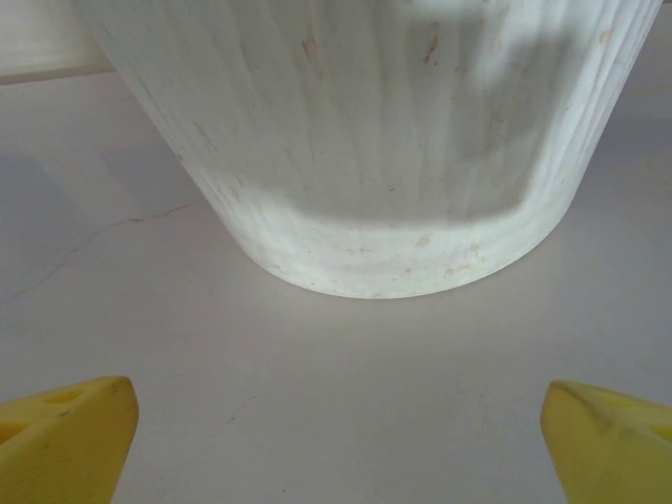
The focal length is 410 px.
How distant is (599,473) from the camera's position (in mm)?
76

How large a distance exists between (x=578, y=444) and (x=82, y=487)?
0.097 m

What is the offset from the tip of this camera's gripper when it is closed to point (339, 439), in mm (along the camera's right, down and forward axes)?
(1, 39, 66)

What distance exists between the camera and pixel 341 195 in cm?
14.8

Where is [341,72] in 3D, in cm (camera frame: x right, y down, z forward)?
(0.2, -4.7, 10.7)

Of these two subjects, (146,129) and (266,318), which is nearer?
(266,318)

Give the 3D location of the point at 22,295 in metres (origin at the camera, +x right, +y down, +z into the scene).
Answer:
(-0.189, 0.026, 0.247)

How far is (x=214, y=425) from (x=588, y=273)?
178 mm

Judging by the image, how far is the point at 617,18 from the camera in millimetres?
114

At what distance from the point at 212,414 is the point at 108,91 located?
1.258 ft

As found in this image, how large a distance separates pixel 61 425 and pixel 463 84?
117 mm

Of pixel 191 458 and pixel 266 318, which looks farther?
pixel 266 318

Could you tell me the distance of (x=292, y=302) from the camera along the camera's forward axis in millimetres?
206

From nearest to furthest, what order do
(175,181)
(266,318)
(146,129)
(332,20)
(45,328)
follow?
(332,20) → (266,318) → (45,328) → (175,181) → (146,129)

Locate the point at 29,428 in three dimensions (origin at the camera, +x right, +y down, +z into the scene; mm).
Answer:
(-51, 30, 69)

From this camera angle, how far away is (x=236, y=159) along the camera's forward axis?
147mm

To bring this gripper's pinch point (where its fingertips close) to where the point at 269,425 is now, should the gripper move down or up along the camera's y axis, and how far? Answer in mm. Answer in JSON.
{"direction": "down", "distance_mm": 38}

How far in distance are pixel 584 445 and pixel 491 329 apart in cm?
9.9

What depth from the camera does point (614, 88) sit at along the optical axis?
14.0 cm

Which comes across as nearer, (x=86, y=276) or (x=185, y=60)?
(x=185, y=60)

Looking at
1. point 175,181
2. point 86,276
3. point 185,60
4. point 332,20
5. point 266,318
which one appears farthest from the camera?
point 175,181

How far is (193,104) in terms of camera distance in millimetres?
133

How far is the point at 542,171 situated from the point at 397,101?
2.91 inches

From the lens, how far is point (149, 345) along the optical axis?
206mm

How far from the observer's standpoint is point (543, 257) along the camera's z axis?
196 mm

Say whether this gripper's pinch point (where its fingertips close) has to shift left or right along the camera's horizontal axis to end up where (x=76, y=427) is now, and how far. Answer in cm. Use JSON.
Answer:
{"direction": "left", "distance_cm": 4.8}

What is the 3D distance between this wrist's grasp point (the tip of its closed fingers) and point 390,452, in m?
0.075
